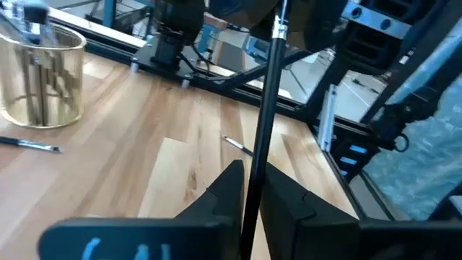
(1) Relative to the hand, does the thin black-handled makeup brush @ (15, 141) fall on the left or right? Use a full sentence.
Solution: With the gripper as reference, the thin black-handled makeup brush @ (15, 141) sits to the left.
(2) Distance the end effector must still advance to come level with the thin black-handled makeup brush @ (15, 141)? A rough figure will do. Use a full sentence.
Solution: Depth-wise, along the approach, the thin black-handled makeup brush @ (15, 141) lies in front of the fingers by 0.13 metres.
